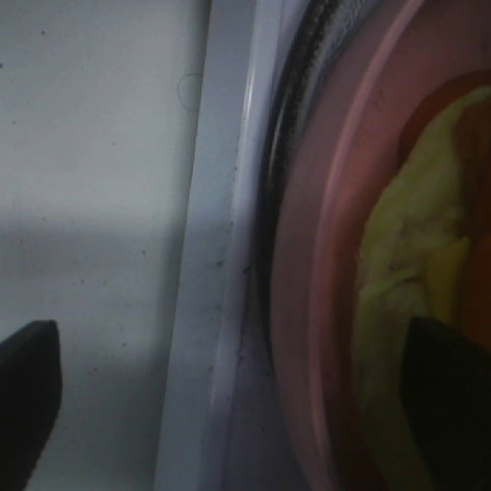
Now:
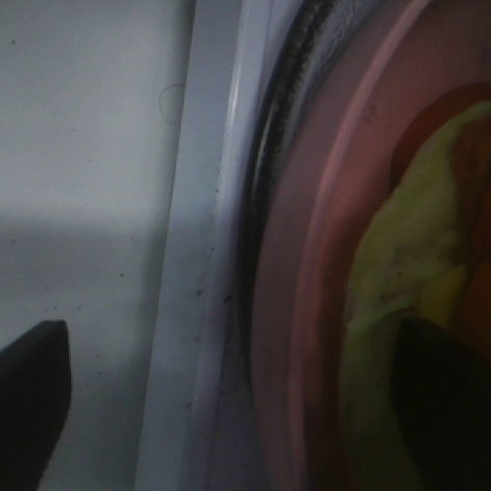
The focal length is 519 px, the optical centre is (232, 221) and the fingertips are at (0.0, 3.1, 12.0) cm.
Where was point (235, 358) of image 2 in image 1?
[254, 325]
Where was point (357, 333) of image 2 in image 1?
[368, 299]
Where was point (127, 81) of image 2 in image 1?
[147, 71]
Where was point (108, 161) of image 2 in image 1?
[130, 145]
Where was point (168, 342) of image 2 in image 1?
[190, 311]
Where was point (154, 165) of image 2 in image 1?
[173, 149]
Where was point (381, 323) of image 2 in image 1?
[390, 291]
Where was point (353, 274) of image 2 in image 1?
[364, 245]
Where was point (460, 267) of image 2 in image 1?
[463, 239]
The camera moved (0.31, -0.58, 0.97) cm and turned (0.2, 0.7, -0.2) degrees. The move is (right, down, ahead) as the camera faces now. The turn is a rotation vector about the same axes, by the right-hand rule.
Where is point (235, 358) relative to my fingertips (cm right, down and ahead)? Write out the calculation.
Same point in image 1: (254, 325)
Lens distortion: small
With the camera's turn undone = (254, 325) rotated by (-0.2, -0.7, 0.2) degrees = (247, 327)
Parallax in y = 327 - 358 = -31 px
Pixels from centre = 327 - 221 = 106 px
Depth = (focal length * move down - pixels from centre * move ahead) / parallax = (519 * (-0.58) - 106 * 0.97) / (-31) = (-301.02 - 102.82) / (-31) = -403.84 / (-31) = 13.0 cm
Right of the camera = (x - centre x) * depth / focal length = (235 - 232) * 13.0 / 519 = 0.1 cm
Down from the camera = (y - centre y) * depth / focal length = (358 - 221) * 13.0 / 519 = 3.4 cm
From the fingertips = (right, down, depth) - fingertips = (0.1, 3.4, 13.0) - (0.0, 3.1, 12.0) = (0.1, 0.3, 1.0) cm
If I closed now, would that point be between the fingertips? maybe
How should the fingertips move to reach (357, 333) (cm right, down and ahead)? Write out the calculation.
Same point in image 1: (368, 299)
Lens distortion: small
With the camera's turn undone = (368, 299) rotated by (-0.2, -0.7, 0.2) degrees = (361, 301)
Parallax in y = 301 - 333 = -32 px
Pixels from centre = 301 - 221 = 80 px
Depth = (focal length * move down - pixels from centre * move ahead) / parallax = (519 * (-0.58) - 80 * 0.97) / (-32) = (-301.02 - 77.6) / (-32) = -378.62 / (-32) = 11.8 cm
Right of the camera = (x - centre x) * depth / focal length = (357 - 232) * 11.8 / 519 = 2.8 cm
Down from the camera = (y - centre y) * depth / focal length = (333 - 221) * 11.8 / 519 = 2.5 cm
From the fingertips = (right, down, depth) - fingertips = (2.8, 2.5, 11.8) - (0.0, 3.1, 12.0) = (2.8, -0.6, -0.2) cm
If I closed now, would that point be between the fingertips? maybe
